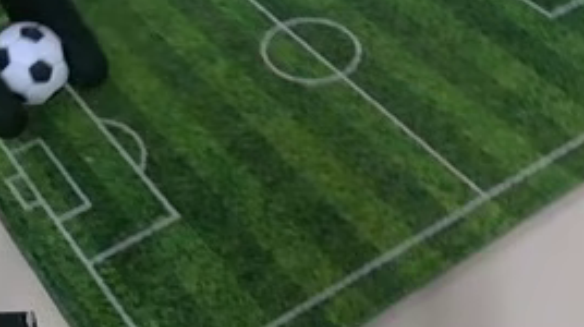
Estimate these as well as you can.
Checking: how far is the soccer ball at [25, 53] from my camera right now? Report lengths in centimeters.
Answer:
I'd estimate 24.2 cm.
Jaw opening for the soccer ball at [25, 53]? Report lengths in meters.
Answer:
My estimate is 0.022 m.
